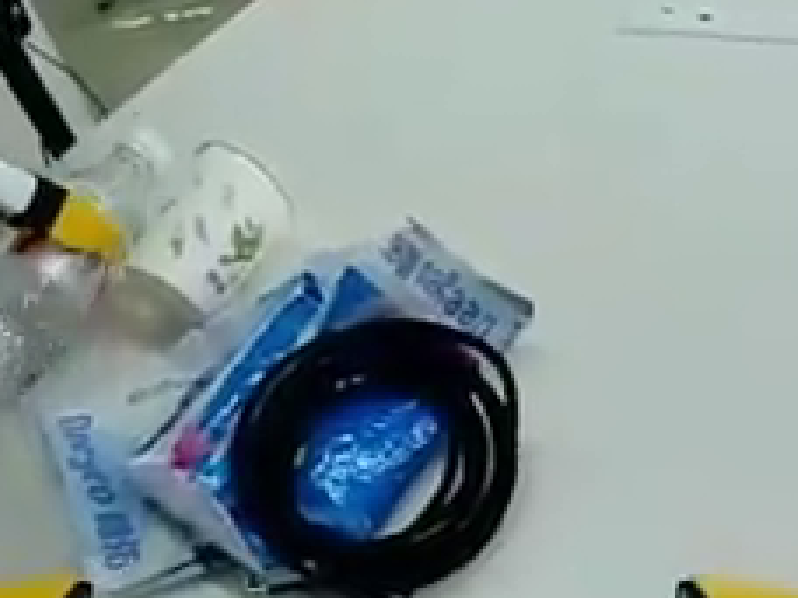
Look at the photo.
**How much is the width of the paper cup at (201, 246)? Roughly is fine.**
0.05 metres

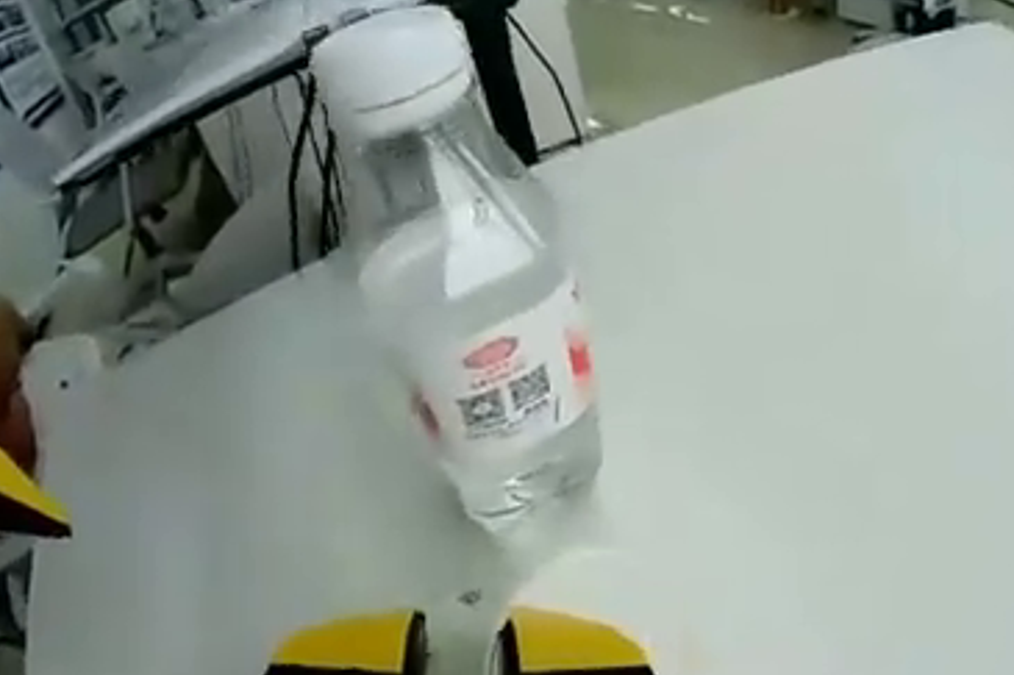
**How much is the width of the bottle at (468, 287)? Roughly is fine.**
0.05 metres

